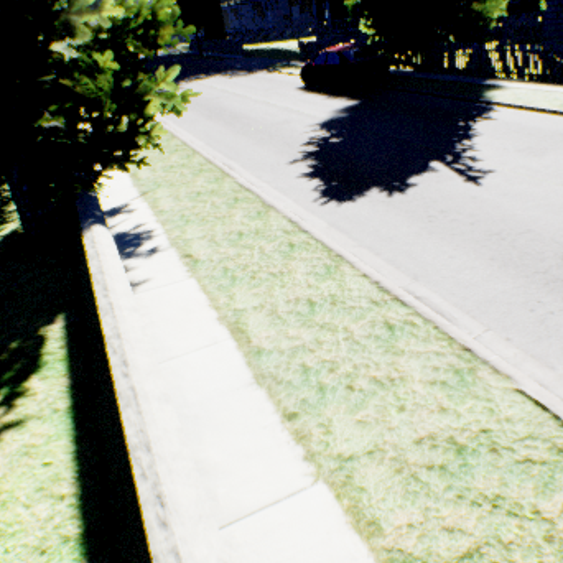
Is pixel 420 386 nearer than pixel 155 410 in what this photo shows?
No

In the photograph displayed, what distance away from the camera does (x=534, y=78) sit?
61.6 ft

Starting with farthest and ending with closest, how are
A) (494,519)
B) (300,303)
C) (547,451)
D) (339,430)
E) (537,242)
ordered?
(537,242) > (300,303) > (339,430) > (547,451) > (494,519)

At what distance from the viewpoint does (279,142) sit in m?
14.5

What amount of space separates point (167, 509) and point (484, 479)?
222 centimetres

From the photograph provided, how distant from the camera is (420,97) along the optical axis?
18.0 m

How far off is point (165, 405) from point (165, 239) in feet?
17.1

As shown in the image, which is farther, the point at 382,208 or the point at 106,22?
the point at 382,208

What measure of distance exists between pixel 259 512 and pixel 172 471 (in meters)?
0.89

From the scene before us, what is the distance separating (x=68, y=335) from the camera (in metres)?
6.70

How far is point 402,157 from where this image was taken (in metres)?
11.6

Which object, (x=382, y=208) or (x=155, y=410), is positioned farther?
(x=382, y=208)

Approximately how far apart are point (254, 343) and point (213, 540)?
9.56 feet

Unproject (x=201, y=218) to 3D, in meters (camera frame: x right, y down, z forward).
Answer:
(-1.40, -1.16, 9.49)

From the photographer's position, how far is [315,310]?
618cm

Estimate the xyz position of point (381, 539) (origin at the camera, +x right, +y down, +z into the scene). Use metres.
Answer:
(0.67, 1.68, 3.55)

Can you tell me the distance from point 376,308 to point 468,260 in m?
1.80

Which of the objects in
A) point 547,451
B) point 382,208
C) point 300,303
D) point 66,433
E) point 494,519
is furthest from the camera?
point 382,208

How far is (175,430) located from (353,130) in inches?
488

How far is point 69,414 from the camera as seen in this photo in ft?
17.6

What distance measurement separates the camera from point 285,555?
3.57 meters

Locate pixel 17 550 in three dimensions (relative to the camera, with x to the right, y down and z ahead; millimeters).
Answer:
(-1877, 1912, 4080)

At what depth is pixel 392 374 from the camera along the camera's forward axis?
4965 millimetres
